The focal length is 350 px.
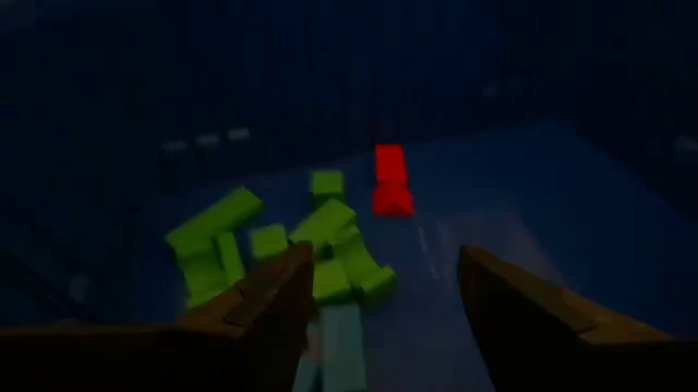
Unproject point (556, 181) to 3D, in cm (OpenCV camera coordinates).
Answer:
(22.4, -1.7, 38.2)

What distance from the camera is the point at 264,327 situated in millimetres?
66

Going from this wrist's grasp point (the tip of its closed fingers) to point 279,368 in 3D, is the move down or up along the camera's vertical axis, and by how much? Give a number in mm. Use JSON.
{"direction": "down", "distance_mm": 19}

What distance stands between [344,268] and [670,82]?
34.6cm

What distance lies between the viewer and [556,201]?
36.2cm

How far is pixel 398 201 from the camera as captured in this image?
0.363m

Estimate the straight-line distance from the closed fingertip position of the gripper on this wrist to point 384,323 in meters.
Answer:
0.186

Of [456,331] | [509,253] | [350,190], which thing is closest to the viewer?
[456,331]

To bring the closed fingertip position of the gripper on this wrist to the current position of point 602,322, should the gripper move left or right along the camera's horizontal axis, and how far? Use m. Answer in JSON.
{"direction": "right", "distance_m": 0.033}

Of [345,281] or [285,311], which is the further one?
[345,281]

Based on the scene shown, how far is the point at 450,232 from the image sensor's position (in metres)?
0.340

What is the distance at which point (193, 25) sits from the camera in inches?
11.44

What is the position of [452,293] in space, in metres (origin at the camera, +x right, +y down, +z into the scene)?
(0.084, 0.080, 0.293)

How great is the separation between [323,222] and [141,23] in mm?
221

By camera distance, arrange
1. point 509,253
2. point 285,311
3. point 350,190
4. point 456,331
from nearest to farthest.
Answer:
point 285,311 < point 456,331 < point 509,253 < point 350,190

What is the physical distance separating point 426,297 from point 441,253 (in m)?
0.049

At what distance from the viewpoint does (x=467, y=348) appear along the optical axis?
0.850 ft

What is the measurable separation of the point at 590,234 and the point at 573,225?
0.053 feet

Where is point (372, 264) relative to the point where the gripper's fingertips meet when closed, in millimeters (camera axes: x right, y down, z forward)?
(8, 39, 197)

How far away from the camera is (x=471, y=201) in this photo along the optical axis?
36.6cm

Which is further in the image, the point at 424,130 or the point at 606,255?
the point at 424,130

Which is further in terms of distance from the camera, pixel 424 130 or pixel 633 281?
pixel 424 130

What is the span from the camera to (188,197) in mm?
391

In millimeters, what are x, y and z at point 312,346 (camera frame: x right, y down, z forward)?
(-27, 106, 251)

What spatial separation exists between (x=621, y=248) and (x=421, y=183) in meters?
0.192

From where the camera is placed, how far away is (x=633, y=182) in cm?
37.6

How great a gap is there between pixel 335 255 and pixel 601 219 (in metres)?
0.263
